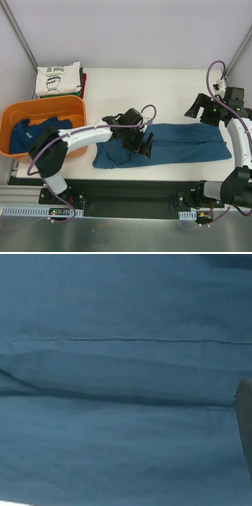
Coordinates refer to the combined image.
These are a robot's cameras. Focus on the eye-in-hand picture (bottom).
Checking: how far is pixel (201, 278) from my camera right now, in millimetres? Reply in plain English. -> Roughly 295 mm from the viewpoint.
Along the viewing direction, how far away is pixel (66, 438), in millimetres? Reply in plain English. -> About 367 mm from the camera.
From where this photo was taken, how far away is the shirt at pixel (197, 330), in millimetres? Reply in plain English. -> 306 mm from the camera.
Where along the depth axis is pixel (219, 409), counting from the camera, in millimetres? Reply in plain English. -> About 314 mm from the camera.
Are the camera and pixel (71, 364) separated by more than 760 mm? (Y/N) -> N
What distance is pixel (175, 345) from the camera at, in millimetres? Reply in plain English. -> Depth: 318 mm.
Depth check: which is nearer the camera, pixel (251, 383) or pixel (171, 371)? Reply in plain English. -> That's pixel (251, 383).
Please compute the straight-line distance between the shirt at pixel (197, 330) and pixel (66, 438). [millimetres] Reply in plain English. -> Best guess: 126 mm.
